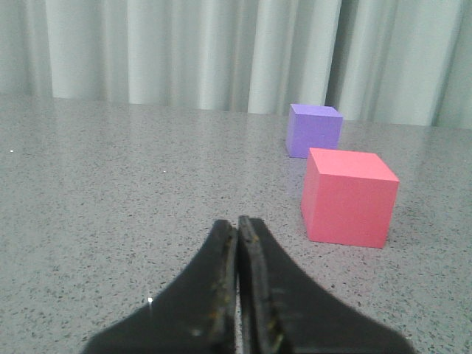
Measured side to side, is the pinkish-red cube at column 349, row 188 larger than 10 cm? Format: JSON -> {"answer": false}
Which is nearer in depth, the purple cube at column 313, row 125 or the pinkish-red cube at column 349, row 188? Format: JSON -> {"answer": "pinkish-red cube"}
